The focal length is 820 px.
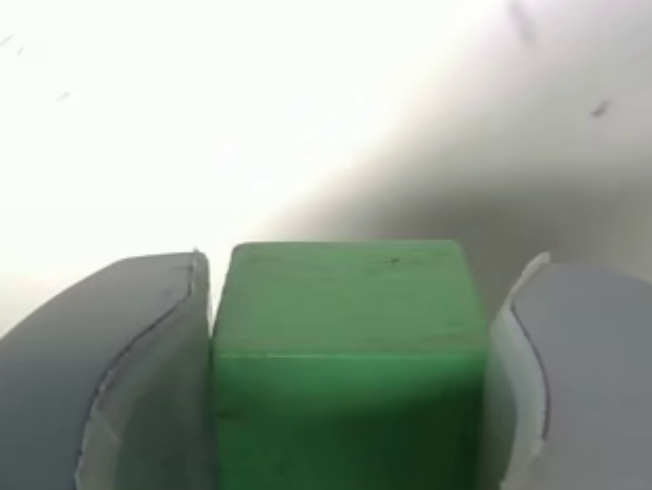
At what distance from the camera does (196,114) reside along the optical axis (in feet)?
0.763

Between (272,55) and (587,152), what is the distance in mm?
88

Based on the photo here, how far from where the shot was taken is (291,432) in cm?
11.5

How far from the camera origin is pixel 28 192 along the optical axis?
0.244 m

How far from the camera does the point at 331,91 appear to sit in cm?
22.9

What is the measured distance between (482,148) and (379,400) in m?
0.135

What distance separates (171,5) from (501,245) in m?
0.113

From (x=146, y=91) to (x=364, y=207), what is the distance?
0.070 m

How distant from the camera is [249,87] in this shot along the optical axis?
229mm

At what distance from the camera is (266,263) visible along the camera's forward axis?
137mm

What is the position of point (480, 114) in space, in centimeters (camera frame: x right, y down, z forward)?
(4.0, -3.4, 23.1)

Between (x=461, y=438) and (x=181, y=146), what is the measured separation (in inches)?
5.79

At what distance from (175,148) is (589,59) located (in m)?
0.111

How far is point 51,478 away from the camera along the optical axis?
0.248 ft

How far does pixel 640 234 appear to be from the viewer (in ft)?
0.797

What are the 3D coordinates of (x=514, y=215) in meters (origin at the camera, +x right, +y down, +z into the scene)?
(0.052, -0.008, 0.242)

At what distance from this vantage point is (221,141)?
236mm

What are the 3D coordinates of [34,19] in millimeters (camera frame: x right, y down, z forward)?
(-80, -62, 223)
